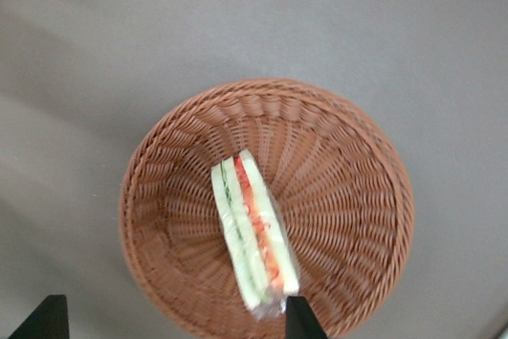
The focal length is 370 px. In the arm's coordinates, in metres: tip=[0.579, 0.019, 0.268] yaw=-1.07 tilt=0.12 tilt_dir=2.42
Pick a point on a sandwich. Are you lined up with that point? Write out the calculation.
Sandwich: pixel (254, 235)
Going straight down, the gripper lands at: (217, 191)
Error right in the picture: about 0.036 m
Error up in the picture: about -0.030 m
Picture right, in the arm's axes = (cos(yaw), sin(yaw)) = (cos(-1.07), sin(-1.07)) = (0.480, -0.877)
Picture up, in the arm's axes = (-sin(yaw), cos(yaw)) = (0.877, 0.480)
Move = error right * picture right + error up * picture up = 0.036 * (0.480, -0.877) + (-0.030) * (0.877, 0.480) = (-0.009, -0.046) m
Goal = tip + move = (0.579, 0.019) + (-0.009, -0.046) = (0.570, -0.027) m
Length of the move = sqrt((-0.009)^2 + (-0.046)^2) = 0.047 m
Lined up (within 0.02 m)? 0.047 >= 0.02, so no
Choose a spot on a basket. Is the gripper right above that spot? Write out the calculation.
Basket: pixel (158, 263)
Going straight down, the gripper lands at: (217, 191)
Error right in the picture: about -0.069 m
Error up in the picture: about -0.091 m
Picture right, in the arm's axes = (cos(yaw), sin(yaw)) = (cos(-1.07), sin(-1.07)) = (0.480, -0.877)
Picture up, in the arm's axes = (-sin(yaw), cos(yaw)) = (0.877, 0.480)
Move = error right * picture right + error up * picture up = -0.069 * (0.480, -0.877) + (-0.091) * (0.877, 0.480) = (-0.113, 0.017) m
Goal = tip + move = (0.579, 0.019) + (-0.113, 0.017) = (0.466, 0.036) m
Length of the move = sqrt((-0.113)^2 + 0.017^2) = 0.114 m
Lined up (within 0.02 m)? 0.114 >= 0.02, so no
